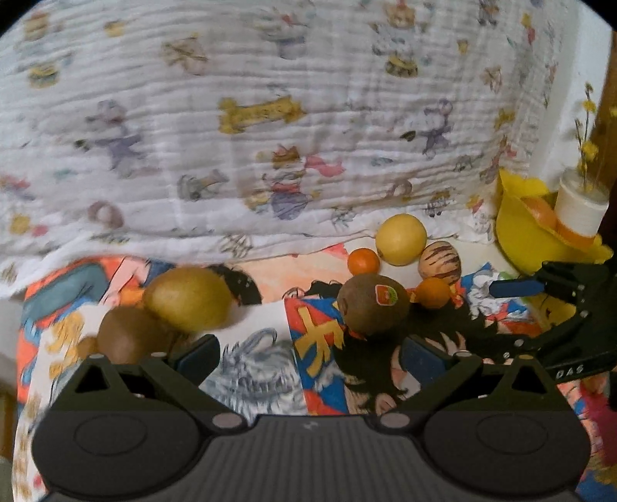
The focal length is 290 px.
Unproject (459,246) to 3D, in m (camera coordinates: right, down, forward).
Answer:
(0.207, -0.030, 0.360)

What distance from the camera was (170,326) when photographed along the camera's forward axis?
203mm

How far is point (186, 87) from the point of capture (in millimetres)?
171

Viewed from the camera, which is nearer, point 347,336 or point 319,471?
point 319,471

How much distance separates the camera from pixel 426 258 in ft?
0.943

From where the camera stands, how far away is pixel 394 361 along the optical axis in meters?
0.231

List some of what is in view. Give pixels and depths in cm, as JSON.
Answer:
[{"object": "white printed cloth", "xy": [231, 96], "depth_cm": 18.9}, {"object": "brown kiwi", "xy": [129, 334], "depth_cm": 17.1}, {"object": "green-yellow fruit", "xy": [189, 299], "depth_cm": 20.1}]

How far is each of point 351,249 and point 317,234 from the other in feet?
0.147

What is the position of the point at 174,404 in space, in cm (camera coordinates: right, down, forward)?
(-3.9, 3.8, 6.7)

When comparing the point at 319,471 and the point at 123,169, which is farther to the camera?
the point at 123,169

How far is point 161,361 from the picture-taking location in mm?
91

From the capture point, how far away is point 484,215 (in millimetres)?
396

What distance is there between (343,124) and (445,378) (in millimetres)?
229

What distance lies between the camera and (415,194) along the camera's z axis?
329 millimetres

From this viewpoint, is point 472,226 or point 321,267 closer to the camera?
point 321,267

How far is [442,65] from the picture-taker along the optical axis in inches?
8.20

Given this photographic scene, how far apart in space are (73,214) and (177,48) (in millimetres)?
186

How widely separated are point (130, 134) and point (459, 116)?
329 mm
